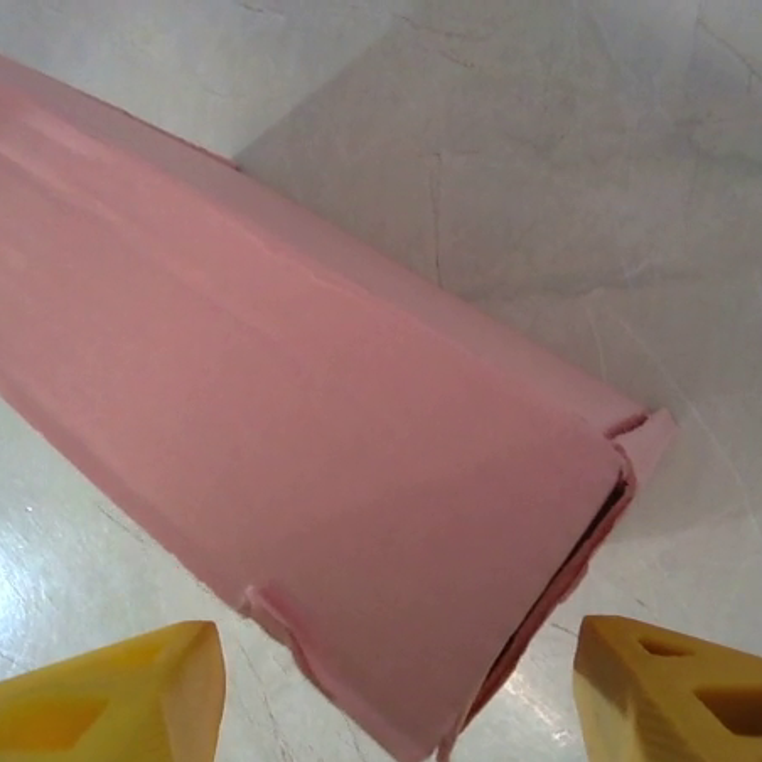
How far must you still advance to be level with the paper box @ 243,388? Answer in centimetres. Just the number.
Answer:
1.3
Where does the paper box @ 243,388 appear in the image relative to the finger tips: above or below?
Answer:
Above.
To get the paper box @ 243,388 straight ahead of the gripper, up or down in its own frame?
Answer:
up
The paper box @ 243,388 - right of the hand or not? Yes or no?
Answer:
No.
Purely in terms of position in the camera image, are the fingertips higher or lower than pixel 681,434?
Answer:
Lower.
